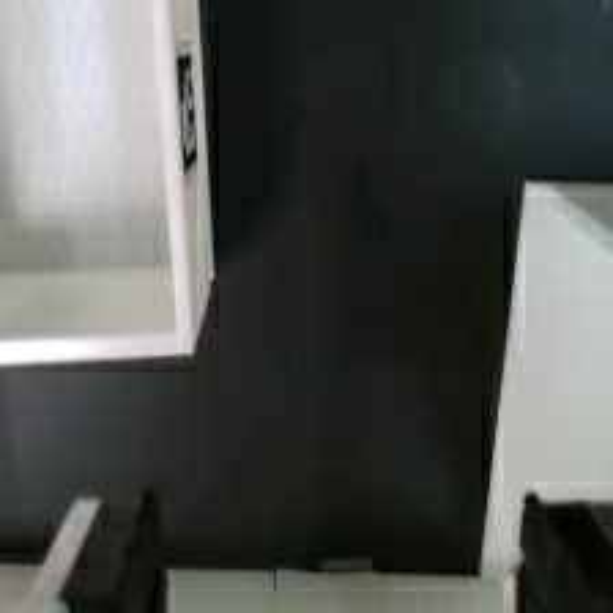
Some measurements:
Q1. Which lies at a shorter distance from the camera: the spot at pixel (228, 157) or the spot at pixel (264, 578)?
A1. The spot at pixel (228, 157)

Q2. Camera-to-spot at pixel (94, 242) range, in centimetres?
A2. 17.7 cm

Q3. Length of the straight line joining the spot at pixel (86, 455) and the spot at pixel (264, 578), in centimetres?
A3. 8.9 cm

Q4. Could you estimate how far the spot at pixel (543, 231) is from the camera, in centimetres?
A4. 18.5 cm

Q5. From this vantage point, how far off is the spot at pixel (168, 444), in centimetres?
A5. 19.8 cm

Q6. Give me the range from the camera to the spot at pixel (86, 455). Use centimetres.
A6. 19.7 cm

Q7. Estimate how far from the lens the spot at pixel (417, 285) is. Use centimetres.
A7. 18.7 cm

